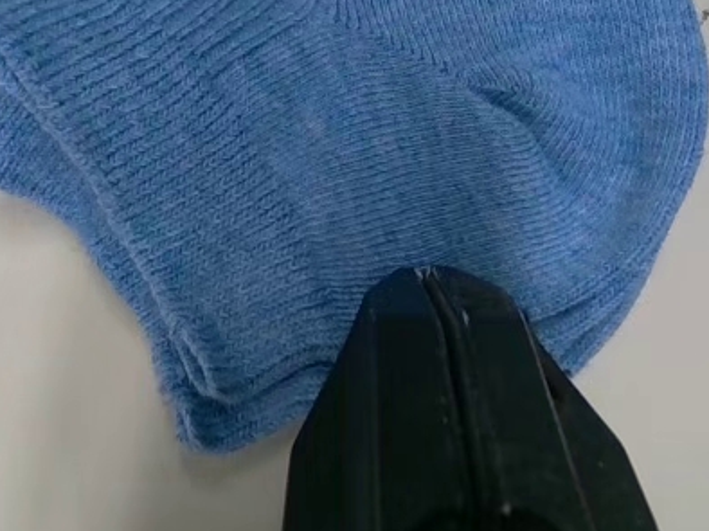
How far is the point at (706, 279) from where the picture was taken?
(1) 4 inches
(2) 8 inches
Answer:
(1)
How far does the camera sit from the point at (582, 281)?
(1) 1 inch
(2) 2 inches
(3) 4 inches
Answer:
(3)
Guess how far the point at (605, 173) is from the lens.
(1) 3 inches
(2) 4 inches
Answer:
(2)
